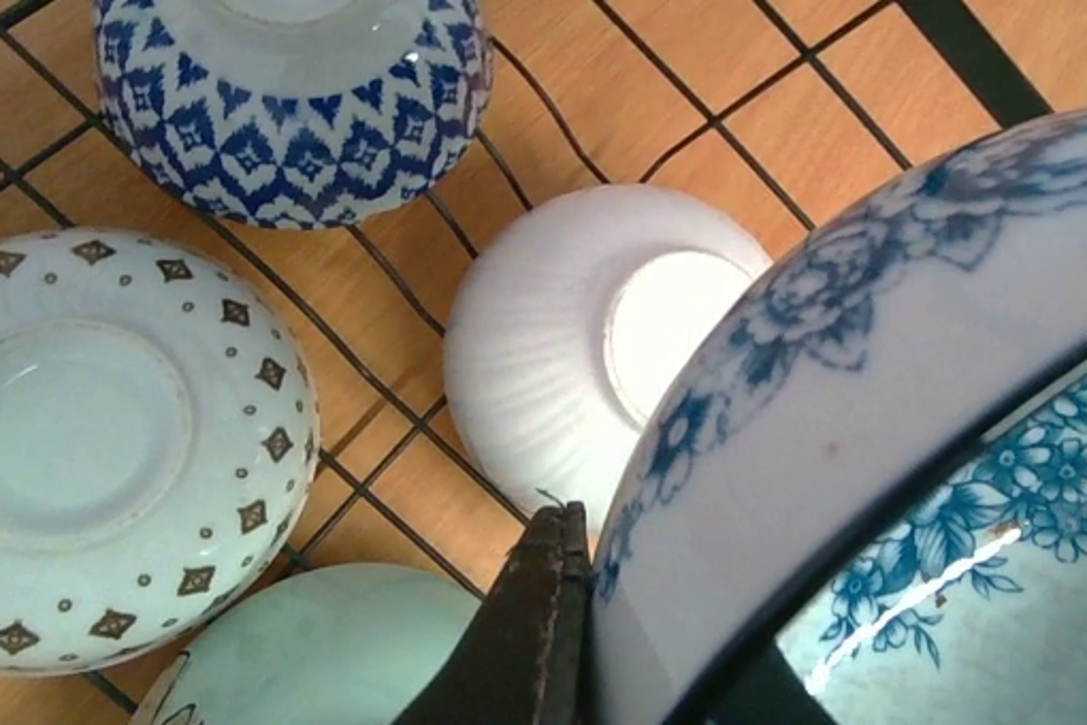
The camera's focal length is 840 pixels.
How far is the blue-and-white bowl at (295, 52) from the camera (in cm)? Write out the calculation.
Physical size ≈ 10.4 cm
Edges: (94, 38), (487, 38)
Size in the image = 487 - 94 = 393 px
Distance from the camera = focal length × physical size / size in the image = 840 × 10.4 / 393 = 22.2 cm
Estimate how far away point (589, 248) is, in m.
0.240
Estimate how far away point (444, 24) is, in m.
0.233
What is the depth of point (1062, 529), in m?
0.125
